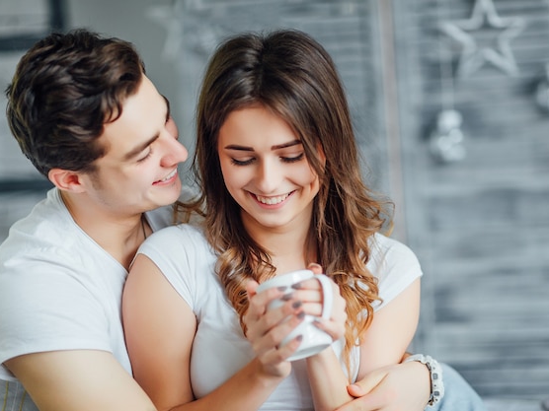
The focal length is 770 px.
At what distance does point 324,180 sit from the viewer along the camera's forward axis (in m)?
1.54

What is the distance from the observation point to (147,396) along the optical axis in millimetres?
1393

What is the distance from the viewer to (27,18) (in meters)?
3.13

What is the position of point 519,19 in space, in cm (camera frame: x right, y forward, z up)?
(91, 285, 69)

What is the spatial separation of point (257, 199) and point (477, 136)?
1.68 meters

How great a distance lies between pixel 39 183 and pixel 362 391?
189 centimetres

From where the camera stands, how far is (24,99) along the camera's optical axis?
1.42 m

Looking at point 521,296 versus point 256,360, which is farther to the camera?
point 521,296

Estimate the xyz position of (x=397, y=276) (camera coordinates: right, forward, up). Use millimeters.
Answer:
(256, 1595, -148)

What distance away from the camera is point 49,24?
3.02 metres

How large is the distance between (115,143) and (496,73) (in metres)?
1.85

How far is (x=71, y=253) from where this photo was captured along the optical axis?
4.91 ft

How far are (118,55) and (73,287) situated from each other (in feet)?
1.47

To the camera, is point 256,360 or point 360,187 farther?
point 360,187

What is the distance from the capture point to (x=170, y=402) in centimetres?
146

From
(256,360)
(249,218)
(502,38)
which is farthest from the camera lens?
(502,38)

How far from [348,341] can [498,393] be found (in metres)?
1.76

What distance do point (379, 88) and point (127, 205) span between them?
1.60m

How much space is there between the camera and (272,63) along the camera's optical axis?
4.72 ft

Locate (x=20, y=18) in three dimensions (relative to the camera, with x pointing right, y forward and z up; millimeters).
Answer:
(-1041, 3135, 768)

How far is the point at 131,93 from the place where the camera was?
147 cm

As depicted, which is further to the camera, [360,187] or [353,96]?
[353,96]

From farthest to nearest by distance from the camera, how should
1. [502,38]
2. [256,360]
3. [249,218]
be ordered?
[502,38]
[249,218]
[256,360]
